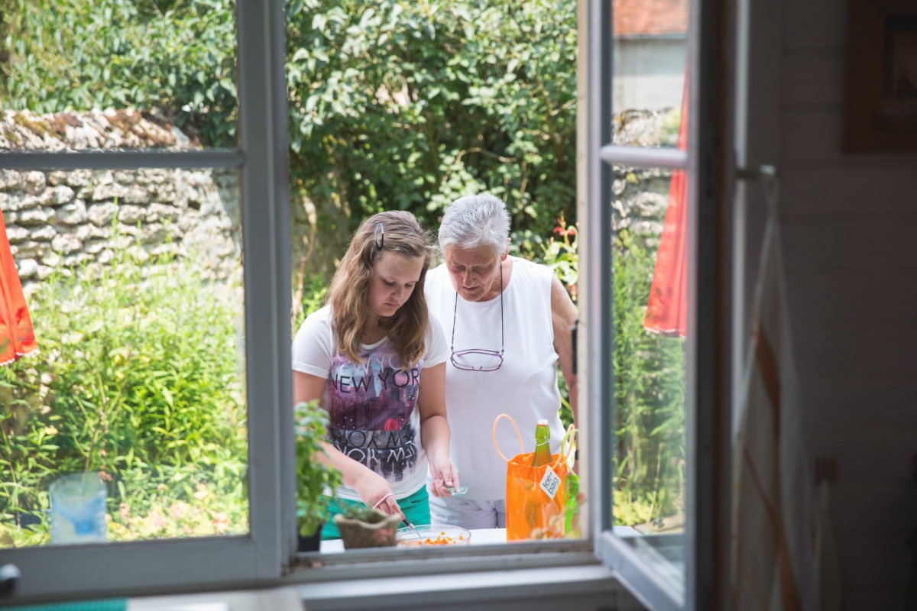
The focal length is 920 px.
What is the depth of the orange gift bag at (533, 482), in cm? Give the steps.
Opposite edges: (518, 429), (506, 539)
Physical size ≈ 28.4 cm
Size in the image = √((518 - 506)² + (539 - 429)²) = 111 px
Distance from the camera = focal length × physical size / size in the image = 920 × 28.4 / 111 = 235.4 cm
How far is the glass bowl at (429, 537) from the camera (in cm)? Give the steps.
Opposite edges: (395, 536), (470, 534)
Physical size ≈ 19.8 cm
Size in the image = √((470 - 395)² + (536 - 534)²) = 75 px
Distance from the camera = focal length × physical size / size in the image = 920 × 19.8 / 75 = 242.9 cm
